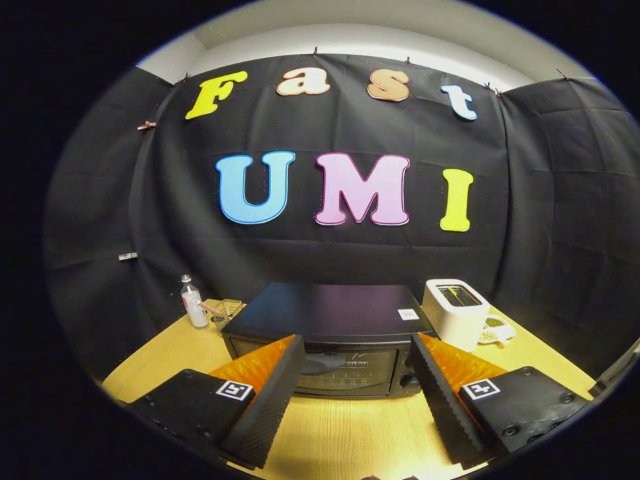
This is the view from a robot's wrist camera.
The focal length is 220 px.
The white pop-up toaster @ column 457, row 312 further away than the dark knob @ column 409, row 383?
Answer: yes
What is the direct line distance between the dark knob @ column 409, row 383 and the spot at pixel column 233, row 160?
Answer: About 919 millimeters, straight-line.
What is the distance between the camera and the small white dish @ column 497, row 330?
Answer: That's 391 millimeters.
